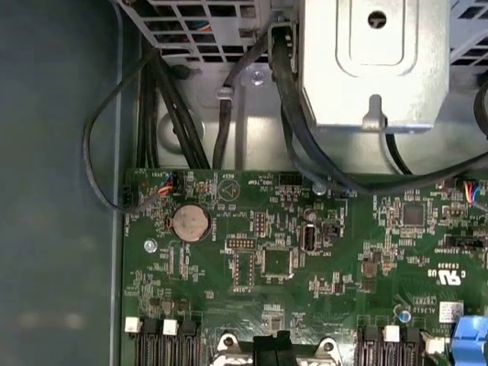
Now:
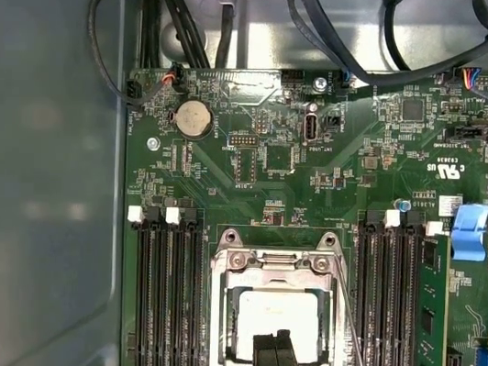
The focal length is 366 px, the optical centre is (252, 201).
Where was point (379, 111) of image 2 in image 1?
[379, 215]
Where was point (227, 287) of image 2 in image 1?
out of view
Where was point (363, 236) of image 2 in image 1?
[362, 346]
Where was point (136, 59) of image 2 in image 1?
[133, 150]
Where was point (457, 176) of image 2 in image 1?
[458, 282]
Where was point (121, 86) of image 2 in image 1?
[117, 190]
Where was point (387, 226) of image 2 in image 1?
[386, 340]
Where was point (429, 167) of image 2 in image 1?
[430, 273]
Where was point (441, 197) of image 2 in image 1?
[442, 303]
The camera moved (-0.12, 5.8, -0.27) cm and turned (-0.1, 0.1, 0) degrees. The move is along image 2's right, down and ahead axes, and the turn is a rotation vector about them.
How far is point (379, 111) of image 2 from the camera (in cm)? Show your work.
Match in image 1: (379, 215)
Lens distortion: small
Without the rotation = (379, 215) rotated by (0.1, -0.1, 0) degrees = (378, 214)
Shift in y = 214 - 111 = 103 px
Pixels from centre = 214 - 201 = 13 px
Depth = (focal length * move down - pixels from centre * move ahead) / shift = (366 * 5.8 - 13 * (-0.27)) / 103 = (2122.8 - (-3.51)) / 103 = 2126.31 / 103 = 20.6 cm
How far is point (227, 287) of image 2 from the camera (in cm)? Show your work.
Match in image 1: out of view, so can't triangulate
Estimated depth ~ 20.1 cm
